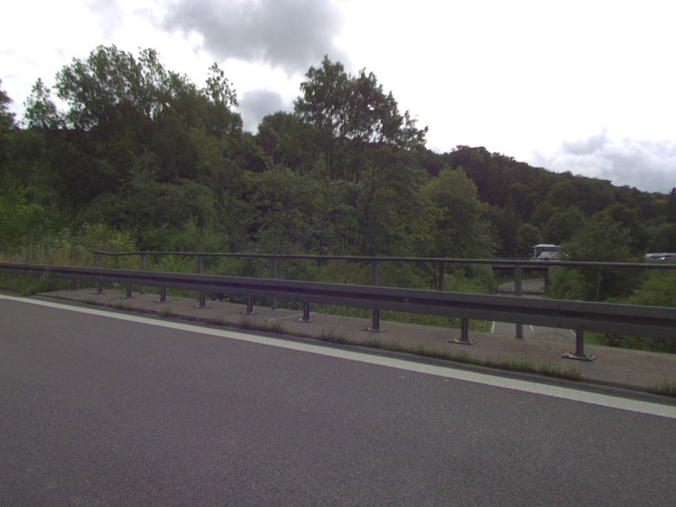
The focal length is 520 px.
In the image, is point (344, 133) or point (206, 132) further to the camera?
point (206, 132)

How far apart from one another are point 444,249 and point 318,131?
662 inches

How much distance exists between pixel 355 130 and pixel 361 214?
19.8ft

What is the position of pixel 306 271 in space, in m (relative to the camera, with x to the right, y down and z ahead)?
(-1.39, 0.74, 22.61)

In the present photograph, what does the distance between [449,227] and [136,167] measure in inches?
1164

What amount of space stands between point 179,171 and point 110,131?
5422 mm

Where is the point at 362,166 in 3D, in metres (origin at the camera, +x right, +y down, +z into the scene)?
(1.75, -6.12, 37.96)

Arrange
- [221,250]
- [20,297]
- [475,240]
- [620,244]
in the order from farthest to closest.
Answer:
[620,244]
[475,240]
[221,250]
[20,297]

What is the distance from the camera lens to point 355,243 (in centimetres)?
3483

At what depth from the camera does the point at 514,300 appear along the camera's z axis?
615cm

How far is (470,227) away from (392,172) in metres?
19.0

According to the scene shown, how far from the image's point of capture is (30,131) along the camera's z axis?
115 ft

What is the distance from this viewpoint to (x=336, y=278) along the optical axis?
81.6 feet

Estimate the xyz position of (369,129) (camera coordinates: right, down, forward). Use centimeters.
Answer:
(217, -824, 3588)

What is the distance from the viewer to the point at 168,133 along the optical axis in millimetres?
39883

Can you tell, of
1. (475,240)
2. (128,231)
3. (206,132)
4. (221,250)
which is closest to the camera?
(221,250)

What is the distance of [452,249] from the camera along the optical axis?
4947 centimetres

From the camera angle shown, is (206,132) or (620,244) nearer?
(206,132)

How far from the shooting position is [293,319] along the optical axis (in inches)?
658

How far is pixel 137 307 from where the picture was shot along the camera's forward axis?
1064cm

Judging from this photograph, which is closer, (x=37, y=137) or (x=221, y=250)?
(x=221, y=250)

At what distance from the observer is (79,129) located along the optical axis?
35091mm

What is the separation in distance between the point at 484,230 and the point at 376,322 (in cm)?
3913
